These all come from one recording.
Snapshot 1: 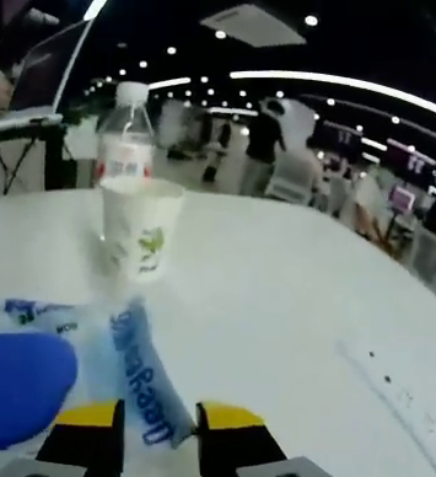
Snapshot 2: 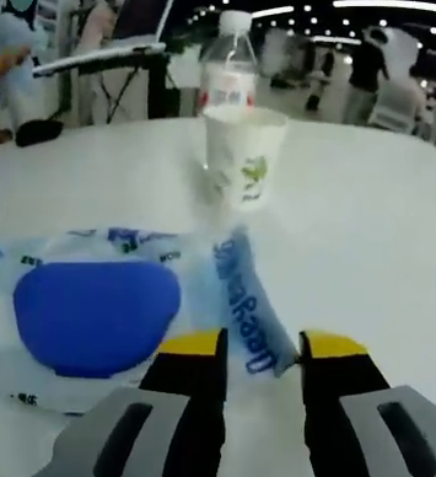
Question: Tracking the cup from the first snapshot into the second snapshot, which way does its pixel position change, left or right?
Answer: Right

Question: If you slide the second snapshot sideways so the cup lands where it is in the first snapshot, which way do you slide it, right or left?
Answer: Left

